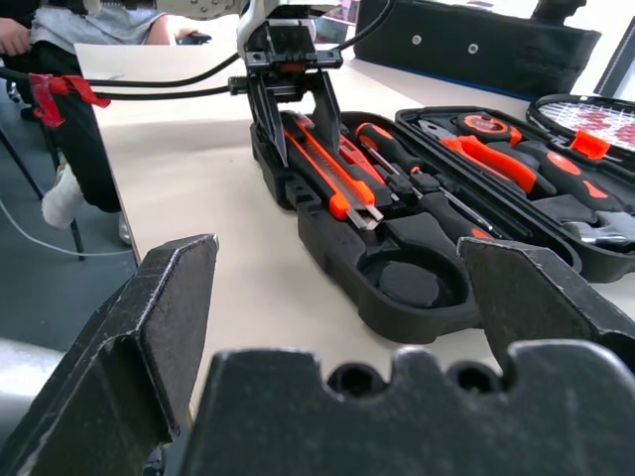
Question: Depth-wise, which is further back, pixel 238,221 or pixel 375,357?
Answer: pixel 238,221

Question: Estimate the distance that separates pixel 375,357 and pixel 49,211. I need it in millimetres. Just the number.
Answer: 1286

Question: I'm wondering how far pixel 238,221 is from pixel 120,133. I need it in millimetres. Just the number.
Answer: 174

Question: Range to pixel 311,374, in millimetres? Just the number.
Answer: 49

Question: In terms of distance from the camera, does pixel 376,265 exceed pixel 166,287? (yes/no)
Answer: Yes

